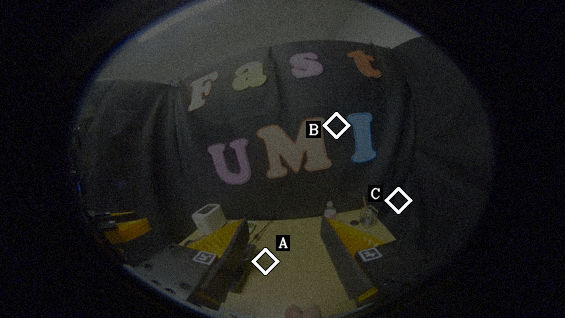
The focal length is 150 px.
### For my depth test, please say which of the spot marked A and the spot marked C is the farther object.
The spot marked C.

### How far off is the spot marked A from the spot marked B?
33.1 inches.

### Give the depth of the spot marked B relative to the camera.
27.8 inches.

